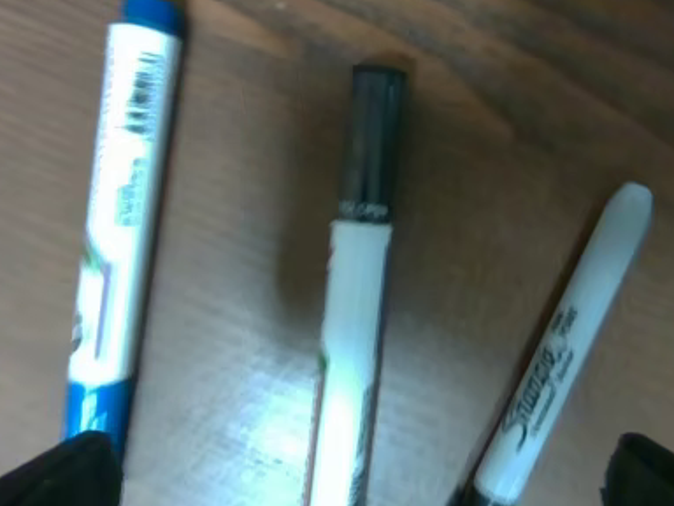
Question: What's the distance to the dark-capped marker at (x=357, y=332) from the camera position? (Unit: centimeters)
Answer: 14.4 cm

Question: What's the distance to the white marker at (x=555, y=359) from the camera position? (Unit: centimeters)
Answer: 14.0 cm

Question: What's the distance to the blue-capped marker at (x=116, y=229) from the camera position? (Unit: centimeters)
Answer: 15.0 cm

